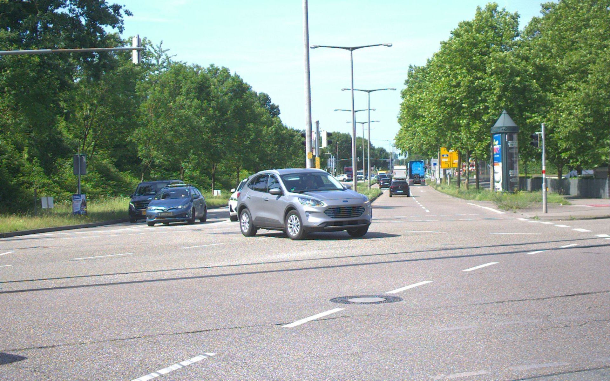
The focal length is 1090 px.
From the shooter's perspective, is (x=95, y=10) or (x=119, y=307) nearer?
(x=119, y=307)

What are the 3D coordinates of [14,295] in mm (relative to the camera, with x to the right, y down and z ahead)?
(-3862, 1454, 14586)

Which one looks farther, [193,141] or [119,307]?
[193,141]

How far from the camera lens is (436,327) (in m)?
10.7

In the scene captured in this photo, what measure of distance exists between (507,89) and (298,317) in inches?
2352

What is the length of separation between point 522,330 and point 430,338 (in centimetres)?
101

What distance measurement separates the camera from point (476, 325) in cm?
1082

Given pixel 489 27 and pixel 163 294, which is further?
pixel 489 27

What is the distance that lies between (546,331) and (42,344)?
485cm

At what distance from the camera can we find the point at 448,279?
1521cm

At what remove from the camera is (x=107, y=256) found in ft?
72.8

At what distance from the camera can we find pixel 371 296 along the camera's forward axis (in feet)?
44.3

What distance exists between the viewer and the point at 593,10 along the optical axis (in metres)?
70.8

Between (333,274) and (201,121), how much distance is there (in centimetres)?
5702

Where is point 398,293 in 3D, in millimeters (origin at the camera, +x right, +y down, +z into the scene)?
(1194, 1329, 13644)

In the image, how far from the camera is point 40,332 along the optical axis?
1108 centimetres

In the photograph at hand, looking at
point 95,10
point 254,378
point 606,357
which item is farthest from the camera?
point 95,10

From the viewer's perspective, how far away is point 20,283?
16.2 meters

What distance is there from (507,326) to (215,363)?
321 centimetres

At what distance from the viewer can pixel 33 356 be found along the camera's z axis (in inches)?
378

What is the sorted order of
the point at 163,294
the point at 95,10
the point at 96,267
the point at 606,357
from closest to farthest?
the point at 606,357 → the point at 163,294 → the point at 96,267 → the point at 95,10

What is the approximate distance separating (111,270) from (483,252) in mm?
6740

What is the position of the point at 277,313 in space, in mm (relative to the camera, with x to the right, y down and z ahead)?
(-282, 1398, 12086)
